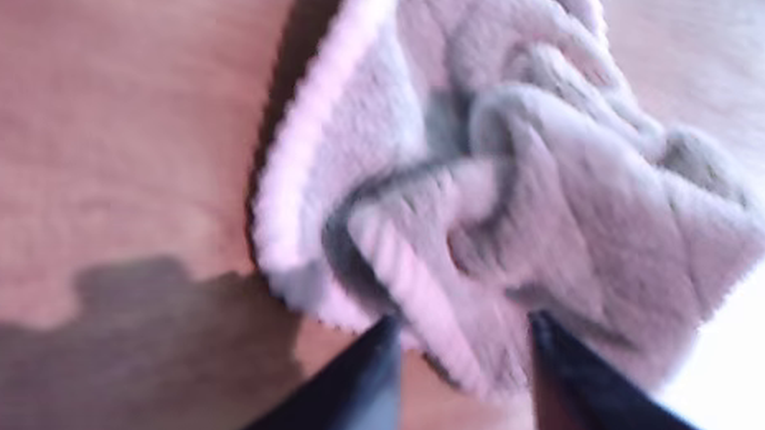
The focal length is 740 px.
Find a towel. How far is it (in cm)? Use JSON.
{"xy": [469, 173], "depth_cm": 18.8}
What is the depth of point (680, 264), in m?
0.187
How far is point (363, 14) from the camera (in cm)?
19.4
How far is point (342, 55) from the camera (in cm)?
19.2
